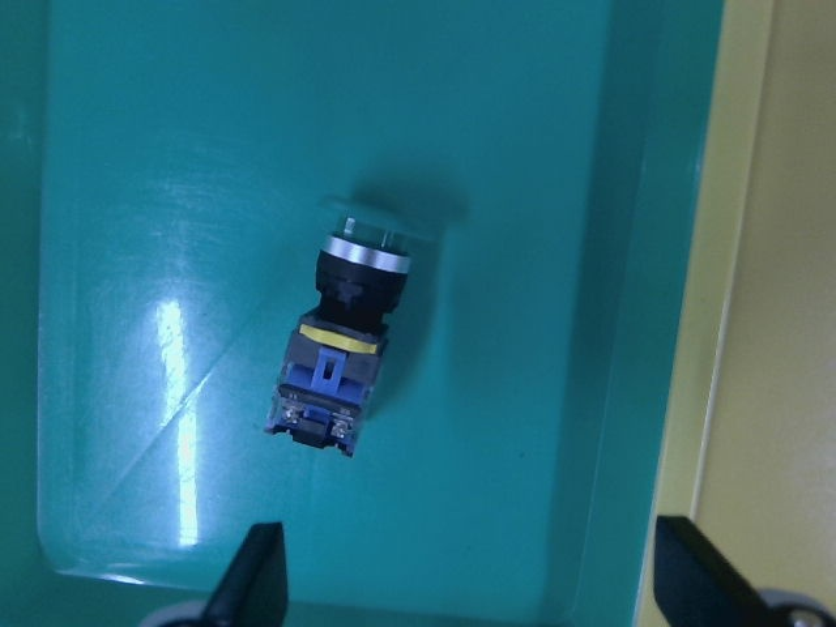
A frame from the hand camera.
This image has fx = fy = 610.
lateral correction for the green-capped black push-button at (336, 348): left: 0.038 m
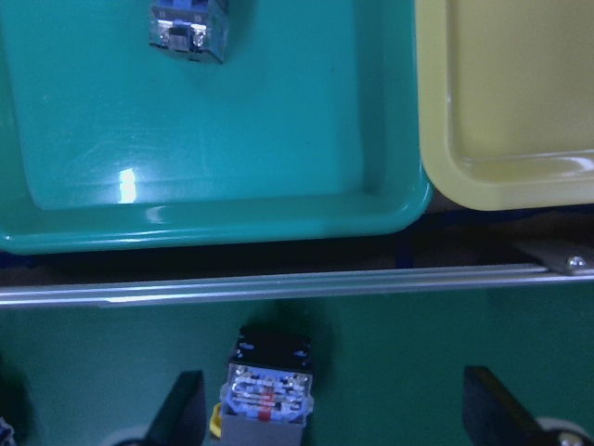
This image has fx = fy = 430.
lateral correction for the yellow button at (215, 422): left: 0.049 m
